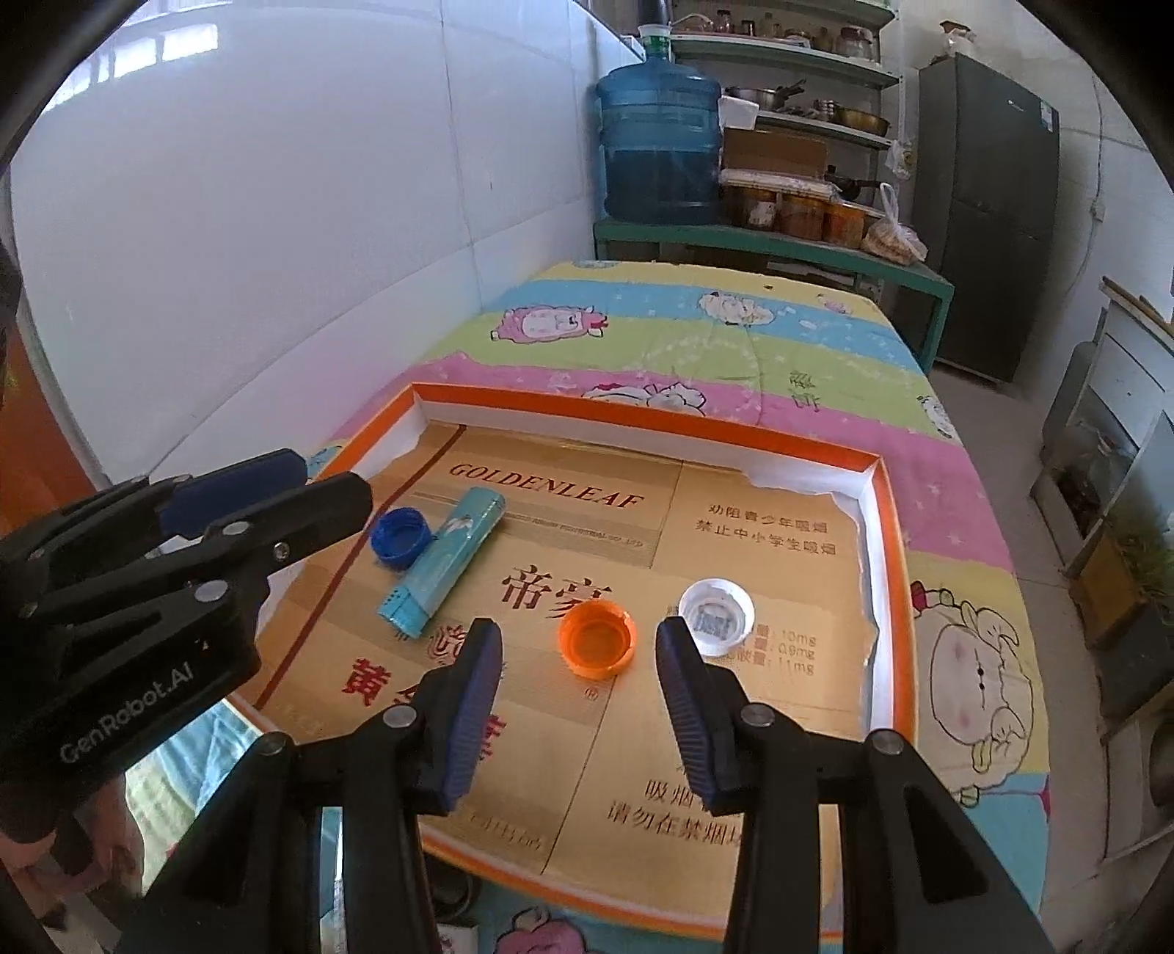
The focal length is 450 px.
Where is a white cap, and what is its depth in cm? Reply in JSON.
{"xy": [715, 607], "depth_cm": 17.4}
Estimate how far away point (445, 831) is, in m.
0.129
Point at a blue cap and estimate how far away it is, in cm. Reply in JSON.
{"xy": [401, 534], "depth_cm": 21.3}
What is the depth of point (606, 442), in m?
0.269
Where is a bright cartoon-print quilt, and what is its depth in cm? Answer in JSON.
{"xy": [690, 339], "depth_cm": 38.7}
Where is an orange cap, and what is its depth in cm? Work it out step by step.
Pixel: (596, 634)
Endpoints: (558, 639), (635, 639)
Size in the image = 635 − 558 = 77 px
True size ≈ 3.0 cm
Distance from the camera = focal length × true size / size in the image = 450 × 3.0 / 77 = 17.5 cm
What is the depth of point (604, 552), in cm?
21.2
